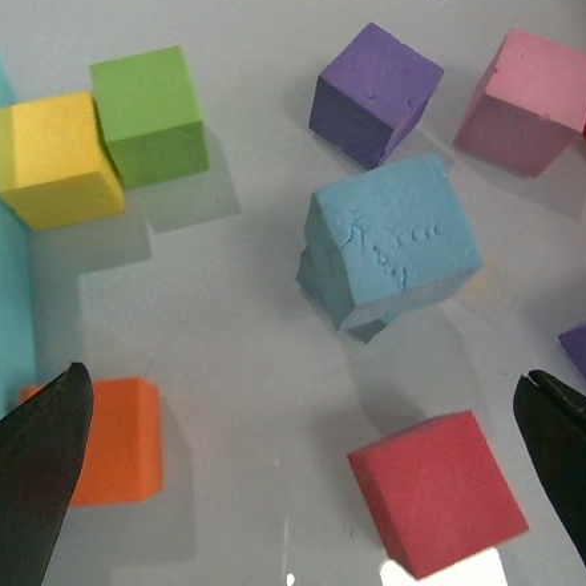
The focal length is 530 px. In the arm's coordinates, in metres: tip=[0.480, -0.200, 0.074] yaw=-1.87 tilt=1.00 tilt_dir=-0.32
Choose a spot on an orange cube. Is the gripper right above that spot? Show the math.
Orange cube: at (124, 463)
Where the gripper would land: (242, 491)
Gap right in the picture ≈ -0.060 m
Gap up in the picture ≈ 0.007 m
Picture right, in the arm's axes = (cos(yaw), sin(yaw)) = (cos(-1.87), sin(-1.87)) = (-0.295, -0.956)
Picture up, in the arm's axes = (-sin(yaw), cos(yaw)) = (0.956, -0.295)
Move = gap right * picture right + gap up * picture up = -0.060 * (-0.295, -0.956) + 0.007 * (0.956, -0.295) = (0.024, 0.055) m
New position = tip + move = (0.480, -0.200) + (0.024, 0.055) = (0.504, -0.145) m
Distance to move = sqrt(0.024^2 + 0.055^2) = 0.060 m
Lined up (within 0.02 m)? 0.060 >= 0.02, so no
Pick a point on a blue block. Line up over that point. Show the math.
Blue block: at (392, 247)
Where the gripper would land: (242, 491)
Gap right in the picture ≈ 0.059 m
Gap up in the picture ≈ 0.093 m
Picture right, in the arm's axes = (cos(yaw), sin(yaw)) = (cos(-1.87), sin(-1.87)) = (-0.295, -0.956)
Picture up, in the arm's axes = (-sin(yaw), cos(yaw)) = (0.956, -0.295)
Move = gap right * picture right + gap up * picture up = 0.059 * (-0.295, -0.956) + 0.093 * (0.956, -0.295) = (0.072, -0.084) m
New position = tip + move = (0.480, -0.200) + (0.072, -0.084) = (0.552, -0.284) m
Distance to move = sqrt(0.072^2 + (-0.084)^2) = 0.111 m
Lined up already (within 0.02 m)? 0.111 >= 0.02, so no
